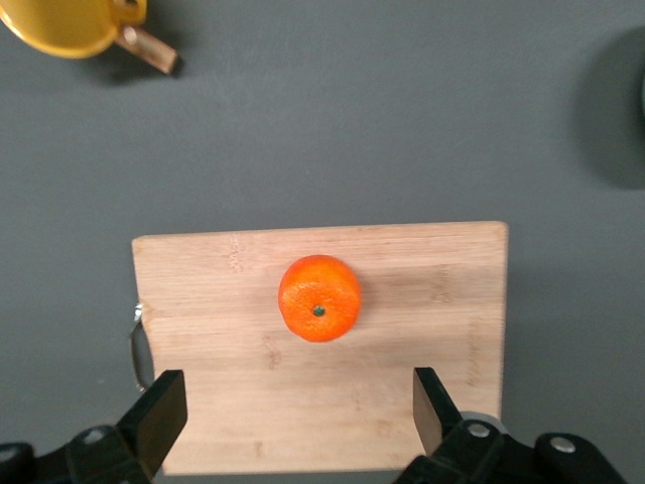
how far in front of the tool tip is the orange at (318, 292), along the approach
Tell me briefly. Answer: 0.137 meters forward.
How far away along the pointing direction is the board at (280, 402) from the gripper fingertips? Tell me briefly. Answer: About 0.199 meters along the axis.
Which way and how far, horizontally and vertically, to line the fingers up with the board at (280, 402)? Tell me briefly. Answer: Go 0.033 meters left and 0.105 meters down.
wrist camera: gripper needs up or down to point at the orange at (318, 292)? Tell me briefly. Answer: Head up to aim at the orange at (318, 292).
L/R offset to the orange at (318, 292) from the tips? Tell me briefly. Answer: I'd say 0.005 meters right.
